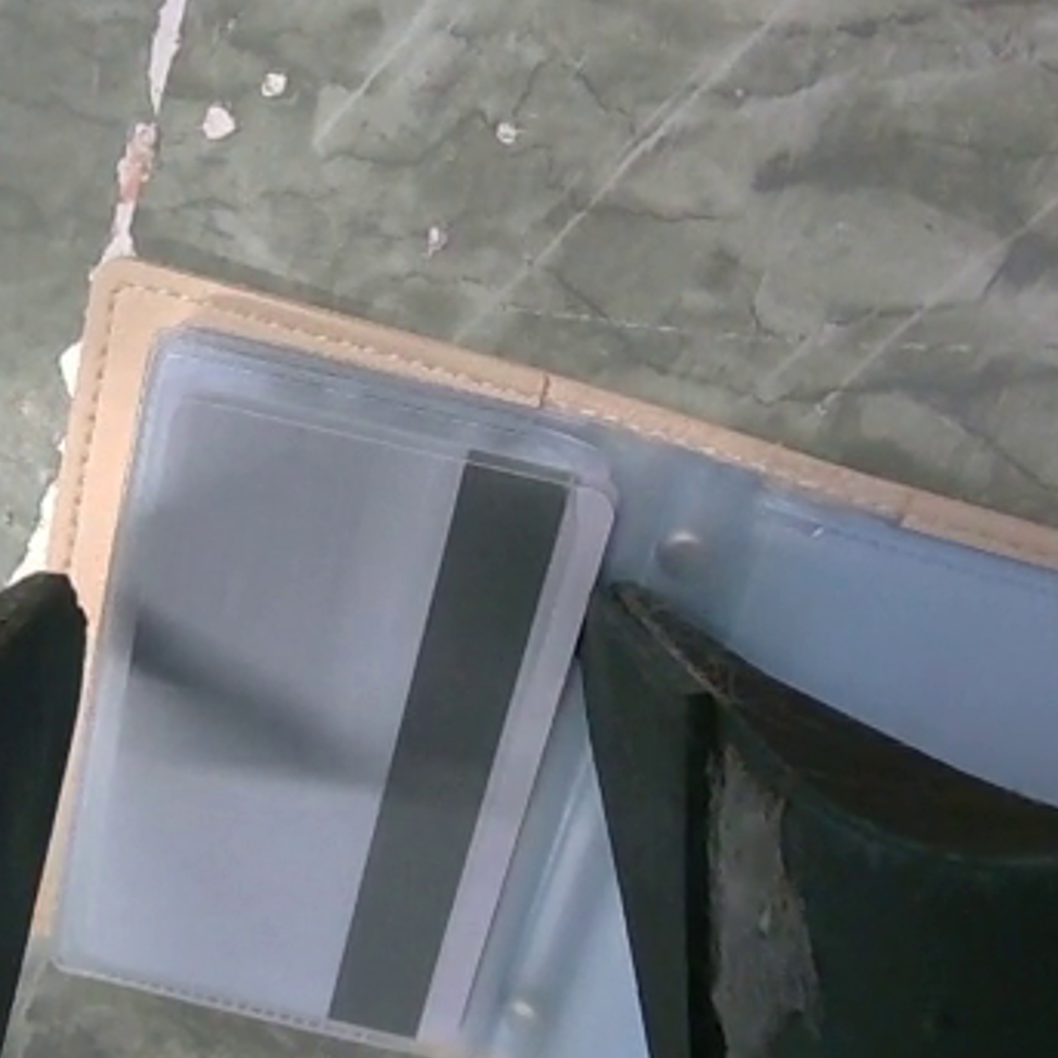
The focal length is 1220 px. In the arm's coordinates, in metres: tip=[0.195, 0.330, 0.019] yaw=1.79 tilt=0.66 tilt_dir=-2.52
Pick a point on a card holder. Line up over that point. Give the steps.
Card holder: at (297, 852)
Going straight down, the gripper lands at: (362, 581)
Offset right in the image ≈ -0.009 m
Offset up in the image ≈ -0.041 m
Image right, in the arm's axes = (cos(yaw), sin(yaw)) = (cos(1.79), sin(1.79)) = (-0.217, 0.976)
Image up, in the arm's axes = (-sin(yaw), cos(yaw)) = (-0.976, -0.217)
Move = offset right × image right + offset up × image up = -0.009 × (-0.217, 0.976) + (-0.041) × (-0.976, -0.217) = (0.042, 0.000) m
New position = tip + move = (0.195, 0.330) + (0.042, 0.000) = (0.237, 0.330) m
Distance to move = √(0.042² + 0.000²) = 0.042 m
Lined up already (within 0.02 m)? 0.042 ≥ 0.02, so no
